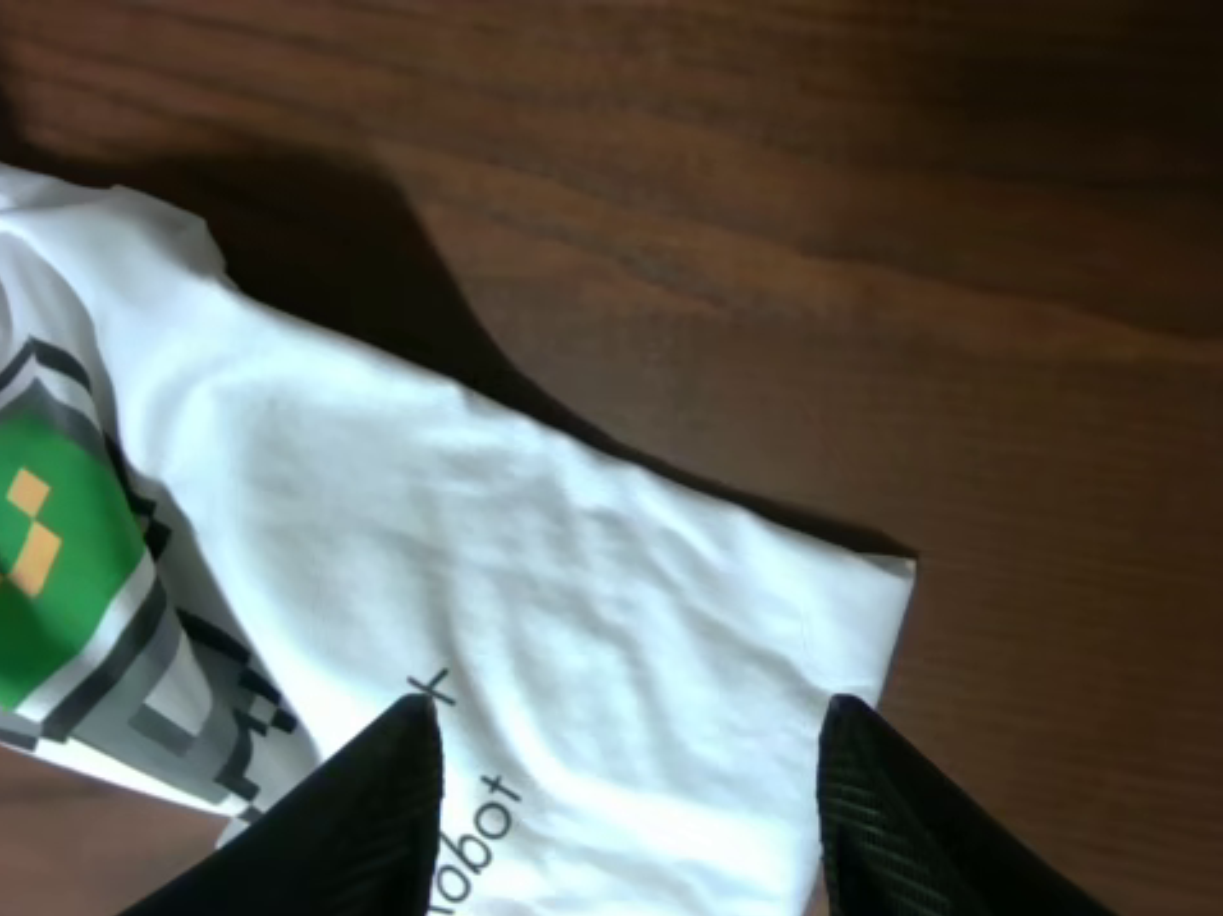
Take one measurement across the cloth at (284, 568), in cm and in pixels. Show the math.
Real size ≈ 12.8 cm
Edges: (190, 804), (371, 350)
Size in the image = √((371 − 190)² + (804 − 350)²) = 489 px
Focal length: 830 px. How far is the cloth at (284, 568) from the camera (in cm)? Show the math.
Depth = focal length × real size / size in the image = 830 × 12.8 / 489 = 21.7 cm
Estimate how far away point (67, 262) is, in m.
0.214
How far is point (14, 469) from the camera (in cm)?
19.7
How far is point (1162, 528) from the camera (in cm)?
22.6
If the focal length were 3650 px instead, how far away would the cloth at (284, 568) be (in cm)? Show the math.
Depth = focal length × real size / size in the image = 3650 × 12.8 / 489 = 95.5 cm
